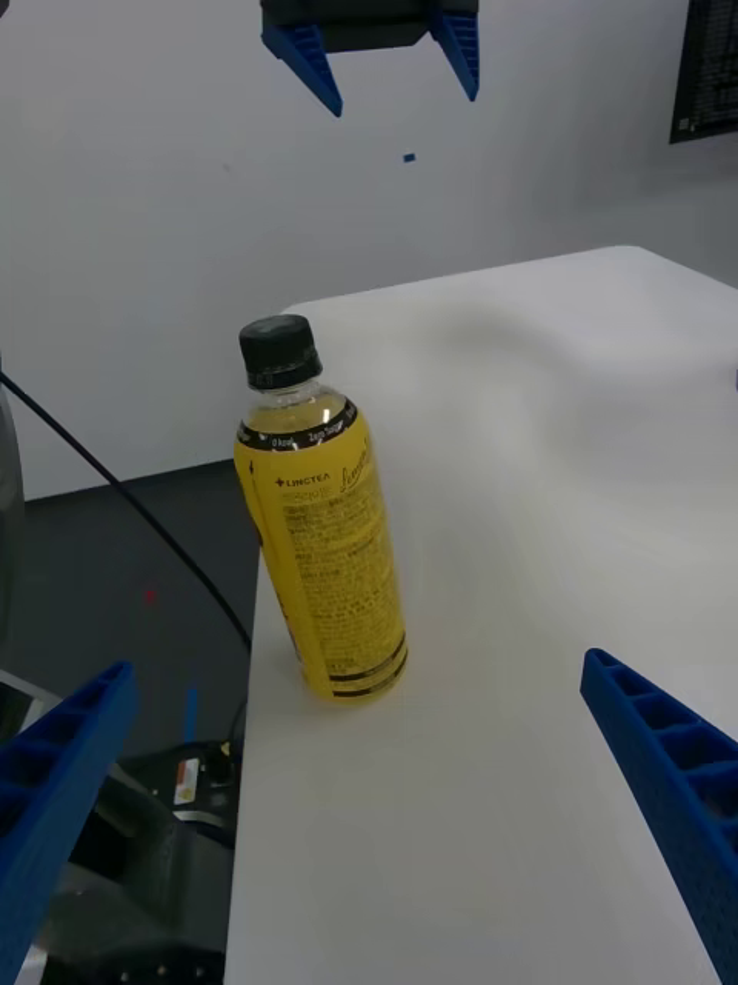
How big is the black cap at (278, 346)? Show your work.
Real span: about 2.9 cm
Opposite edges: (272, 318), (288, 385)
Span in pixels = sqrt((288 - 272)^2 + (385 - 318)^2) = 69 px
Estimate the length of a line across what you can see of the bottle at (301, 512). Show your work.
Real span: about 5.9 cm
Opposite edges: (255, 524), (380, 493)
Span in pixels = sqrt((380 - 255)^2 + (524 - 493)^2) = 129 px
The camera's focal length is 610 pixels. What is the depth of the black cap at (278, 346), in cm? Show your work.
Depth = focal length * real span / span in pixels = 610 * 2.9 / 69 = 25.6 cm
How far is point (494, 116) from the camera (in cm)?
161.0
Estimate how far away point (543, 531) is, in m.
0.434
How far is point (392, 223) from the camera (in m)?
1.725
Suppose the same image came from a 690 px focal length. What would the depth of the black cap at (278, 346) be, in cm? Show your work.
Depth = focal length * real span / span in pixels = 690 * 2.9 / 69 = 29.0 cm
